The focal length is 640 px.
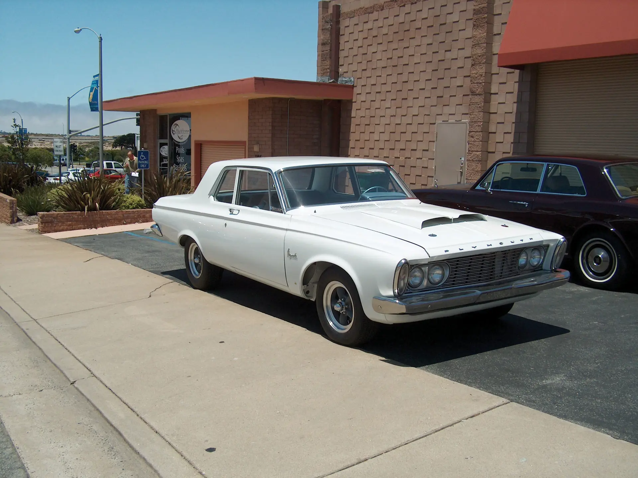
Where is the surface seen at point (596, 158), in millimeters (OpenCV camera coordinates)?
(3550, -1030, 8227)

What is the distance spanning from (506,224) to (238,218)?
278 centimetres

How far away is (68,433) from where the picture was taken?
4367mm

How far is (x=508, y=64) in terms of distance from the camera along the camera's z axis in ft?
38.0

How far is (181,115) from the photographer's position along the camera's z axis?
2277 cm

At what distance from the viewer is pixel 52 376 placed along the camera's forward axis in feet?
17.9

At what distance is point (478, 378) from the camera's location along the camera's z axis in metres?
4.95

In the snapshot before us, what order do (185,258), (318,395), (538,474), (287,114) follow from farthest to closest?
(287,114) → (185,258) → (318,395) → (538,474)

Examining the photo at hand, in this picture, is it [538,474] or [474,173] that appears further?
[474,173]

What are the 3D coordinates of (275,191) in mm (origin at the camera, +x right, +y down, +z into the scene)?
(-451, -488, 6637)

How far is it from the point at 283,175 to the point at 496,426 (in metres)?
3.47

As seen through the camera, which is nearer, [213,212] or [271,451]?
[271,451]

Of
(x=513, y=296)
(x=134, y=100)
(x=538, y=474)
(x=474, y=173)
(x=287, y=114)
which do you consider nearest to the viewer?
(x=538, y=474)

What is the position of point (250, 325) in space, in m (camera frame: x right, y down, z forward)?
(-0.70, 0.88, 6.55)

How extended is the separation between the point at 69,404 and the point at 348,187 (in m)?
3.49

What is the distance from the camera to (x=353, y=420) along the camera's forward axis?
4.28m

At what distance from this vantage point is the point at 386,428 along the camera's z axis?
4.15 meters

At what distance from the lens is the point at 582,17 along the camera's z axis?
10641 millimetres

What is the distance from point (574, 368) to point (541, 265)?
114 cm

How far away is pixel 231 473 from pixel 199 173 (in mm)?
18605

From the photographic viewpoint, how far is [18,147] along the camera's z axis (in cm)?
2781

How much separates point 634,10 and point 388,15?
6608mm

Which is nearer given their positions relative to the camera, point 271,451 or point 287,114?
point 271,451
